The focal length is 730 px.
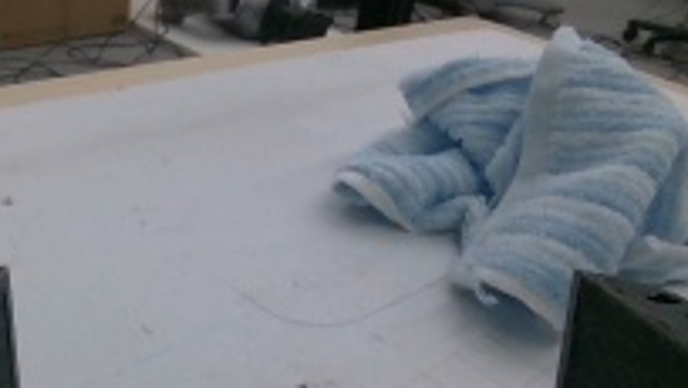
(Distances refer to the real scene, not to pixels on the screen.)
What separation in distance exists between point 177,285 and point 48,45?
232.0 cm

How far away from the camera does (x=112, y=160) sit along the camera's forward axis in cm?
34.7

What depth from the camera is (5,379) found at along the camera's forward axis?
8.7 centimetres

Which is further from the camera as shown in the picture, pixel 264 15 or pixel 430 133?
pixel 264 15

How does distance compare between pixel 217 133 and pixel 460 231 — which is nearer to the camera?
pixel 460 231

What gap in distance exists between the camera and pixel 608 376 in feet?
0.314

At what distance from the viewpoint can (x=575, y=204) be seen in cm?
28.8

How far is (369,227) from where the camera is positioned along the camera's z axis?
33.8 cm

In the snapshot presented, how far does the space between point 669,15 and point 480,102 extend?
3.962 meters

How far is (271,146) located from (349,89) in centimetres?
12.2

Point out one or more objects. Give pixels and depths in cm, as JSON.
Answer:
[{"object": "towel", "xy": [581, 160], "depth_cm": 30.8}]

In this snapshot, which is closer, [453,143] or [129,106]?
[453,143]

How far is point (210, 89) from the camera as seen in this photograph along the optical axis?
1.487ft

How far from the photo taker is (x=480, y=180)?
1.169ft

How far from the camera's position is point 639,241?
0.302 m

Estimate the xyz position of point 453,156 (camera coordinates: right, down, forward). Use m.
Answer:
(0.049, -0.016, 0.359)

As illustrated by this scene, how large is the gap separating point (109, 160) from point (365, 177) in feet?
0.403

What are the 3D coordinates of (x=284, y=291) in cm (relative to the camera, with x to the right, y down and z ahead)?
(-2.3, 3.7, 27.9)
